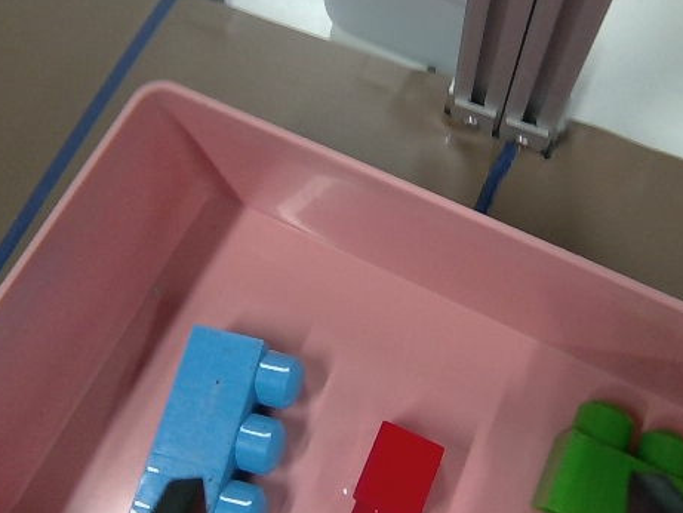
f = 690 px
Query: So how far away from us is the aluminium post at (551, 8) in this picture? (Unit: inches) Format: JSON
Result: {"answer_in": 12}
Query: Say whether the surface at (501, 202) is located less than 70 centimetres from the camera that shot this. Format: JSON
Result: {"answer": true}
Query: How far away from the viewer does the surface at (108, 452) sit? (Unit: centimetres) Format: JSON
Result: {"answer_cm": 36}
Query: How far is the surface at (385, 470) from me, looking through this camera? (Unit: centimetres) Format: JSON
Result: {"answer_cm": 32}
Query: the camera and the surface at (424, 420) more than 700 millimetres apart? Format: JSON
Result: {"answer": false}
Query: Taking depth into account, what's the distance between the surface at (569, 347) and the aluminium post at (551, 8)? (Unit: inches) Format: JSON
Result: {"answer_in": 7}
